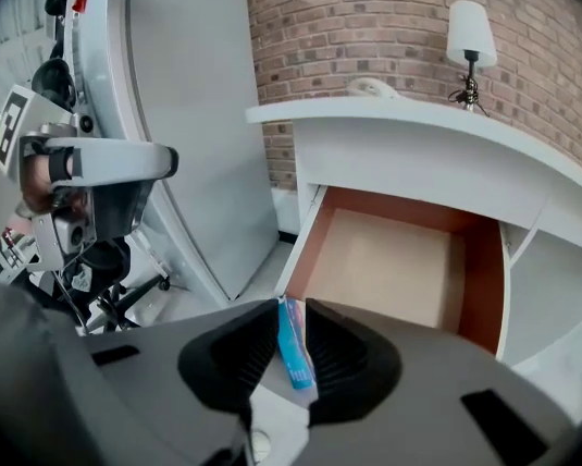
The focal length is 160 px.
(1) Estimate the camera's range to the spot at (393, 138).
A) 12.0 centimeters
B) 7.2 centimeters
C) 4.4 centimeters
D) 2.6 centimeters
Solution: A)
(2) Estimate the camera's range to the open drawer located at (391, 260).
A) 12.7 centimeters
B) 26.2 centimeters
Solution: B)
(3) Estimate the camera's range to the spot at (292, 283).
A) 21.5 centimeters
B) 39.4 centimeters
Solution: A)
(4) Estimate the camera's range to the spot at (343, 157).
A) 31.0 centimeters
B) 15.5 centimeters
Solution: B)
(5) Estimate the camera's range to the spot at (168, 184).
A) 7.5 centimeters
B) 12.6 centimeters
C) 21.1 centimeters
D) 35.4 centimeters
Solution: D)
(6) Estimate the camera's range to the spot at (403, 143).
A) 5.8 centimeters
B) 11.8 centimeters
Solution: B)
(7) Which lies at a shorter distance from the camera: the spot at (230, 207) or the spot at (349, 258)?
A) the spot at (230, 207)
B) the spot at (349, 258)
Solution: B)
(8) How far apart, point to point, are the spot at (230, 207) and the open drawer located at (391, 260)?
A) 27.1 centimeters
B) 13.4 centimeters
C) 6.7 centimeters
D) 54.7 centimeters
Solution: D)
